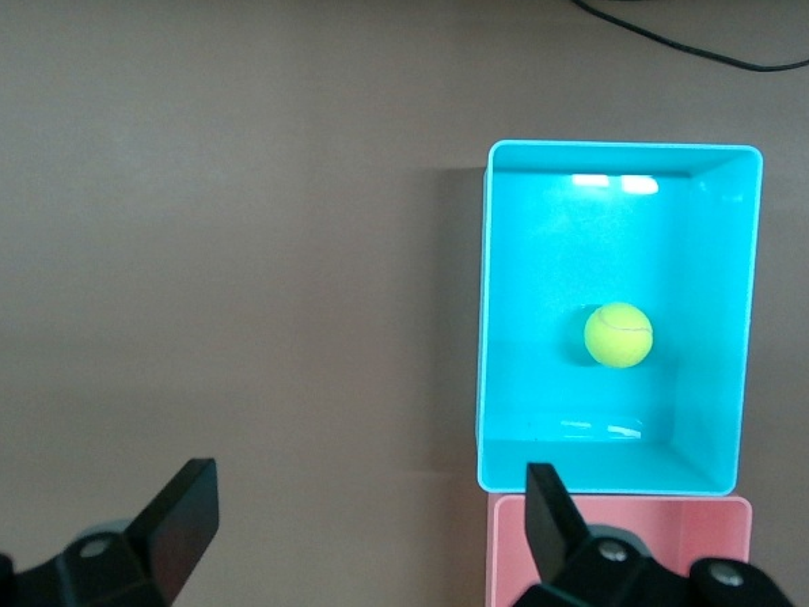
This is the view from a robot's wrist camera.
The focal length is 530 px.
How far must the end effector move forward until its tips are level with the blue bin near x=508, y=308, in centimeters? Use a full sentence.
The along-axis distance from the fingertips to the blue bin near x=508, y=308 works out to 40.8 cm.
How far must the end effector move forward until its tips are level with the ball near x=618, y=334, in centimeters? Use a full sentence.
The along-axis distance from the fingertips to the ball near x=618, y=334 works out to 34.6 cm.
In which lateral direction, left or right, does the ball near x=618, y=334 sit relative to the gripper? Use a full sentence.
From the hand's current position, the ball near x=618, y=334 is to the right.
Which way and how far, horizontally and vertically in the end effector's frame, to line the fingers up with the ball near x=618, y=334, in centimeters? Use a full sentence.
To center the ball near x=618, y=334 on the tool axis, the gripper moves 21.8 cm to the right and 3.1 cm down.
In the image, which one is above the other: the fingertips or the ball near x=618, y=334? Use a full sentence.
In the image, the ball near x=618, y=334 is above the fingertips.
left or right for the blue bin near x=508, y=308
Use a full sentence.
To center on the blue bin near x=508, y=308, the arm must translate right.
